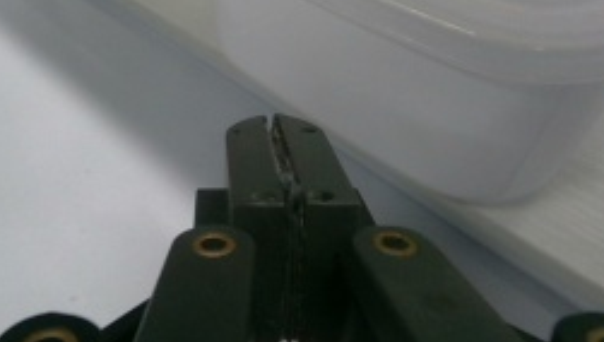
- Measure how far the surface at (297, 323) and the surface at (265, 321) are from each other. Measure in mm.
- 5 mm
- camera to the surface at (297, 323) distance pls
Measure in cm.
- 8.4 cm
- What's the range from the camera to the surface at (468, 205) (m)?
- 0.155 m
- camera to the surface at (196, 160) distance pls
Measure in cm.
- 18.1 cm
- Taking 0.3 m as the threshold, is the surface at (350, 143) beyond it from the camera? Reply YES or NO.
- NO
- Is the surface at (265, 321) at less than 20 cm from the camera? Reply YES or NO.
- YES
